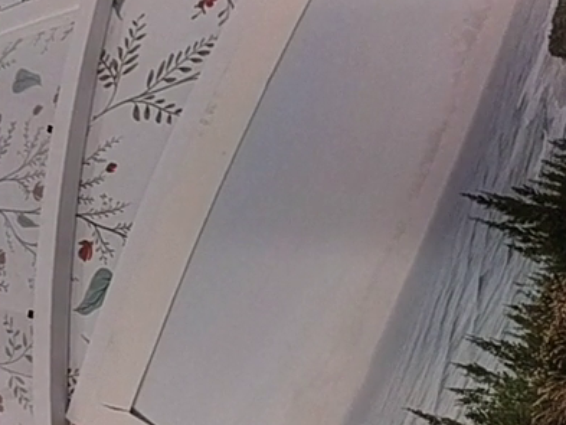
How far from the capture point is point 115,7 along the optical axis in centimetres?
27.8

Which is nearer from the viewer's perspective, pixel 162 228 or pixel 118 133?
pixel 162 228

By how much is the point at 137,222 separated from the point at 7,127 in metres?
0.140

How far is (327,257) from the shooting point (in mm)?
207

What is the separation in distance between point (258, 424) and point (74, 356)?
114 mm

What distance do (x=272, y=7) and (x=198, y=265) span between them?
0.133m

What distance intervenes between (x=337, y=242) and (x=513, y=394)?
0.318ft

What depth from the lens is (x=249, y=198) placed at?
0.223m

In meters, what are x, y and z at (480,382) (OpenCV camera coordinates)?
(0.078, 0.068, 0.177)

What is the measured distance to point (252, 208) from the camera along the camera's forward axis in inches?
8.73

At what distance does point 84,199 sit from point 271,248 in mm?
117

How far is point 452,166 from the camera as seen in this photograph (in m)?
0.195

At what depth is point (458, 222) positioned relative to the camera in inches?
7.49

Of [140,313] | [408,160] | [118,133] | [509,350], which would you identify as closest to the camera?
[509,350]

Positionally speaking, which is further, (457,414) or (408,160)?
(408,160)

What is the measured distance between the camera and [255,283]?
216 millimetres

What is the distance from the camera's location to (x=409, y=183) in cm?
20.0

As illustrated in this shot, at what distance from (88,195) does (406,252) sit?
0.173m

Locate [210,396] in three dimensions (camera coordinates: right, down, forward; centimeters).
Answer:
(-3.4, 8.4, 21.5)

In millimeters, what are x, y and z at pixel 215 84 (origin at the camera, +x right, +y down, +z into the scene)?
(-34, -64, 239)

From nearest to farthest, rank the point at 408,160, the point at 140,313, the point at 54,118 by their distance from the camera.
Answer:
the point at 408,160
the point at 140,313
the point at 54,118

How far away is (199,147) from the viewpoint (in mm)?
236

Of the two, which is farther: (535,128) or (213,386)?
(213,386)
